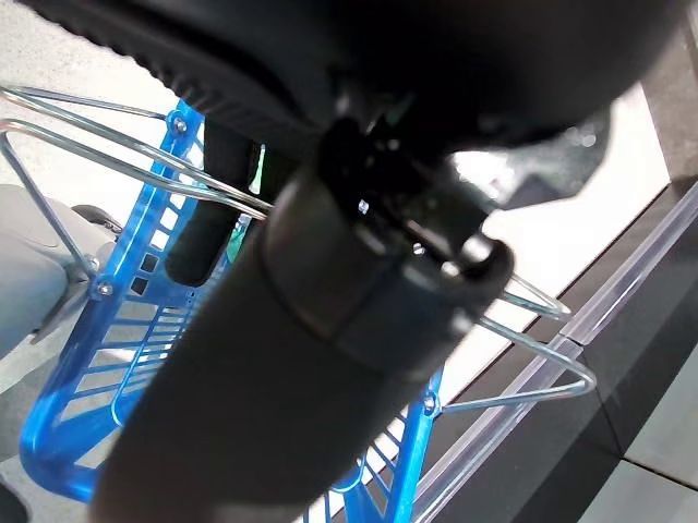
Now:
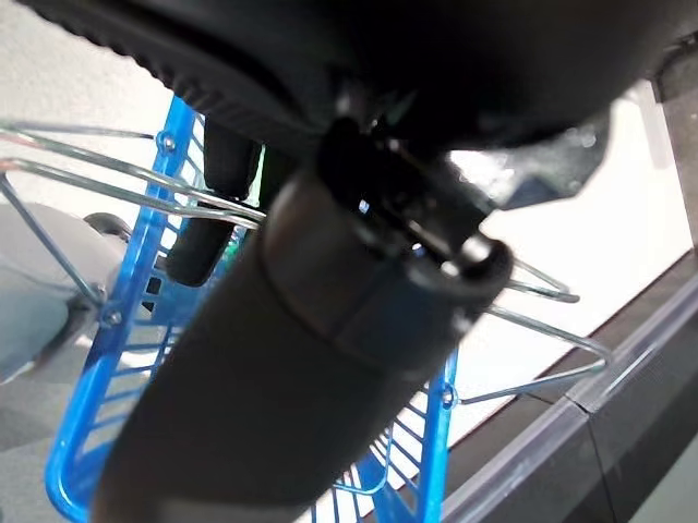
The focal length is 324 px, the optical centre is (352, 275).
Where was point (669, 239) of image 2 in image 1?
[647, 175]
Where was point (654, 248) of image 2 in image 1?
[633, 186]
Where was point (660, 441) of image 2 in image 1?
[653, 367]
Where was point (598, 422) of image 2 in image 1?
[592, 353]
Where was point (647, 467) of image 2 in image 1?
[643, 393]
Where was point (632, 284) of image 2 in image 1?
[614, 223]
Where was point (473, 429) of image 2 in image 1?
[476, 377]
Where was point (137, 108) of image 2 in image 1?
[105, 97]
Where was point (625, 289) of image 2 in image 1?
[608, 228]
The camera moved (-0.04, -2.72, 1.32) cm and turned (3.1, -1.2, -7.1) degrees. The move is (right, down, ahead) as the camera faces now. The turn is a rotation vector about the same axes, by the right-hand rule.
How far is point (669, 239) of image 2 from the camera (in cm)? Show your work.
In image 1: (647, 175)
Lens distortion: small
With the camera's turn undone = (647, 175) rotated by (-3.1, 1.2, 7.1) degrees = (665, 230)
Shift in y = 230 - 239 = -9 px, too small to triangulate
Depth by eye ≈ 90.3 cm
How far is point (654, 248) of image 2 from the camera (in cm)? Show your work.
In image 1: (633, 186)
Lens distortion: small
With the camera's turn undone = (633, 186) rotated by (-3.1, 1.2, 7.1) degrees = (650, 239)
Shift in y = 239 - 248 = -9 px, too small to triangulate
Depth by eye ≈ 87.6 cm
